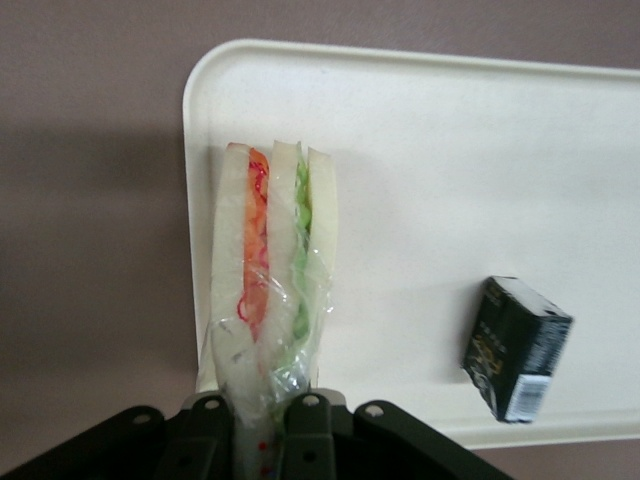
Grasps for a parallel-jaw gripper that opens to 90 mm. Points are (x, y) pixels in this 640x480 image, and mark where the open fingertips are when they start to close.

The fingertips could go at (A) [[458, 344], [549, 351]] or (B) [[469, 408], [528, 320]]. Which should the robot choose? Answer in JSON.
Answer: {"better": "A", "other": "finger_hits_object"}

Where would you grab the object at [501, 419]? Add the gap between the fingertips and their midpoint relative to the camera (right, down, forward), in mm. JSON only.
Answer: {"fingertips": [[462, 346], [565, 301]], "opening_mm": 69, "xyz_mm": [119, 49, 240]}

